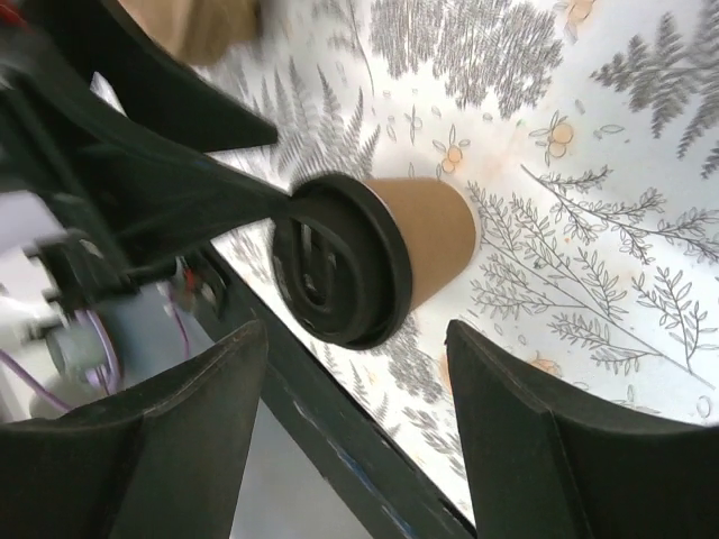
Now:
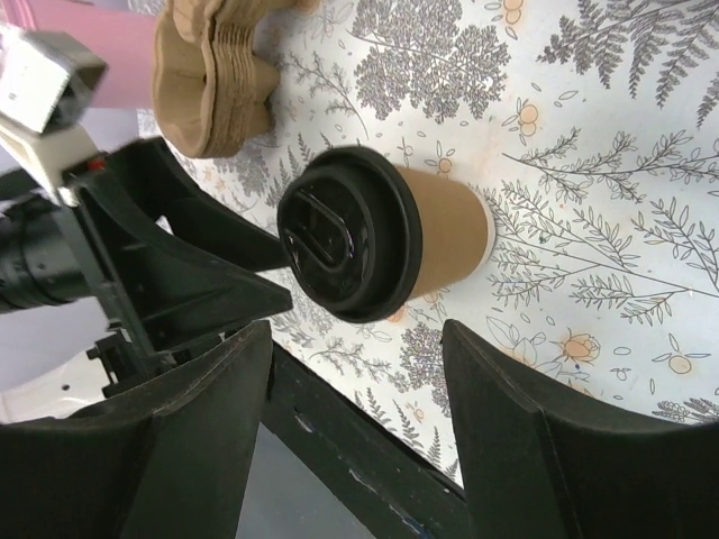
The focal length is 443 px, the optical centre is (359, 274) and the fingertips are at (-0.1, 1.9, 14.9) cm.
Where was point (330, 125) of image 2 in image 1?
[331, 60]
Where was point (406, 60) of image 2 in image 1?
[438, 15]
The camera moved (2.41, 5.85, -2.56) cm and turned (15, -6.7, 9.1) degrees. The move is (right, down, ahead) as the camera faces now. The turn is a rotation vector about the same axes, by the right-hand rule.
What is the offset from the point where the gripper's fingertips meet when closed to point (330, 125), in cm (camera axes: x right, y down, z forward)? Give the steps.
Same point in image 1: (331, 60)
Lens distortion: small
Without the rotation = (331, 60) rotated by (-15, 6.7, -9.1) degrees = (361, 192)
Disparity in y = 192 - 125 = 67 px
Pixels from centre = 192 - 274 = -82 px
Depth = (focal length × move down - pixels from centre × move ahead) / disparity = (443 × 5.85 - (-82) × (-2.56)) / 67 = (2591.55 - 209.92) / 67 = 2381.63 / 67 = 35.5 cm
Right of the camera = (x - centre x) × depth / focal length = (330 - 359) × 35.5 / 443 = -2.3 cm
Down from the camera = (y - centre y) × depth / focal length = (125 - 274) × 35.5 / 443 = -11.9 cm
Offset = (right, down, depth) - fingertips = (-2.3, -11.9, 35.5) - (-0.1, 1.9, 14.9) = (-2.2, -13.8, 20.6) cm
Would closing now pinch that exact spot? no
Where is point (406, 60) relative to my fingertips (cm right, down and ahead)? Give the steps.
Same point in image 1: (438, 15)
Lens distortion: small
Without the rotation = (438, 15) rotated by (-15, 6.7, -9.1) degrees = (451, 137)
Disparity in y = 137 - 60 = 77 px
Pixels from centre = 137 - 274 = -137 px
Depth = (focal length × move down - pixels from centre × move ahead) / disparity = (443 × 5.85 - (-137) × (-2.56)) / 77 = (2591.55 - 350.72) / 77 = 2240.83 / 77 = 29.1 cm
Right of the camera = (x - centre x) × depth / focal length = (406 - 359) × 29.1 / 443 = 3.1 cm
Down from the camera = (y - centre y) × depth / focal length = (60 - 274) × 29.1 / 443 = -14.1 cm
Offset = (right, down, depth) - fingertips = (3.1, -14.1, 29.1) - (-0.1, 1.9, 14.9) = (3.2, -16.0, 14.2) cm
Would closing now pinch that exact spot? no
